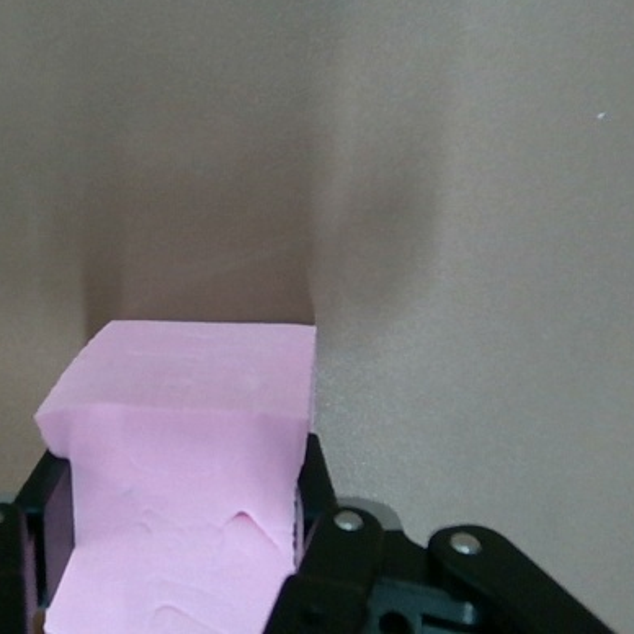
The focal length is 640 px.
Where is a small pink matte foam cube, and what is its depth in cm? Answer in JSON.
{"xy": [178, 422], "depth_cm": 13.1}
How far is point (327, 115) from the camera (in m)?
0.172
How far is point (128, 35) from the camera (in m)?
0.173
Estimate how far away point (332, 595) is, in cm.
8.8
